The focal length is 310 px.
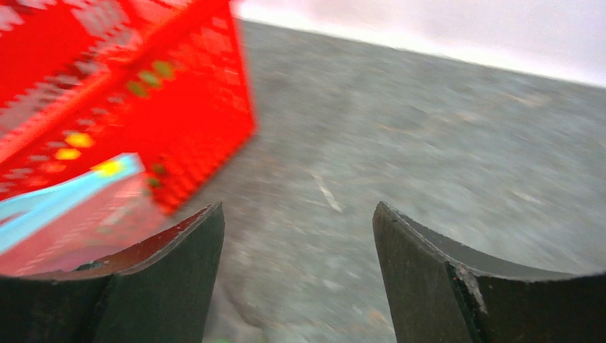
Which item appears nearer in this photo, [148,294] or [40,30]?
[148,294]

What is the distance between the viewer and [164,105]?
0.963 feet

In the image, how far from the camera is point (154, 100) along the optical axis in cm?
28.2

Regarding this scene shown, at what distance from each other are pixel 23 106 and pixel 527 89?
0.760 metres

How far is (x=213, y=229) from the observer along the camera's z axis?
0.130 m

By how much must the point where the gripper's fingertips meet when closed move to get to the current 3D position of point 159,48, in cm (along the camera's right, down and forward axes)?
(-11.7, -12.1, 10.8)

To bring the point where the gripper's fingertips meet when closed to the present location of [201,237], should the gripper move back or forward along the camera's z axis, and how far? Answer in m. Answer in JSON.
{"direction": "back", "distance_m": 0.035}

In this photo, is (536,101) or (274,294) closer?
(274,294)

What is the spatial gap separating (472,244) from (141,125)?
0.387 meters

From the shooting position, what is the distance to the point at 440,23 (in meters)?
0.510

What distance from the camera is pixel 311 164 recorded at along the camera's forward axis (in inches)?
18.02

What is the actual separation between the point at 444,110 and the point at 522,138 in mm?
113

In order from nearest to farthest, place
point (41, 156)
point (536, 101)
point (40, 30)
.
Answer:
point (41, 156)
point (40, 30)
point (536, 101)

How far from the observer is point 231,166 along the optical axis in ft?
1.552

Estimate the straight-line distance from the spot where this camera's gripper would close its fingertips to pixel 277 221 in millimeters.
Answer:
273

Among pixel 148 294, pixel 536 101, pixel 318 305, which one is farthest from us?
pixel 536 101

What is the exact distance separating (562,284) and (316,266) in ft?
1.150

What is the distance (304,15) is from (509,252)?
55.3 cm

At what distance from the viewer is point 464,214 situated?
1.277 ft

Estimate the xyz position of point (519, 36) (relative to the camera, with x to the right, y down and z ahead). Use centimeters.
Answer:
(33.2, -20.7, 46.7)

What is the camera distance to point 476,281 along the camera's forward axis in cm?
6.3

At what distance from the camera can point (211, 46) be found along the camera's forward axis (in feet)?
0.984

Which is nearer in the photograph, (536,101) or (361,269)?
(361,269)

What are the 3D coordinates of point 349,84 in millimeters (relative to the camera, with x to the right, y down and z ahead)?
(83, -152, 535)

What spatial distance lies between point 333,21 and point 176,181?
1.457ft

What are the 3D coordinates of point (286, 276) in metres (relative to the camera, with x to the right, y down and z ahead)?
(-0.019, 0.127, 0.377)

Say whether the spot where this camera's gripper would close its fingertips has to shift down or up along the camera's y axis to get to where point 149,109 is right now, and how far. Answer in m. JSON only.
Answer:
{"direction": "up", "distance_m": 0.075}
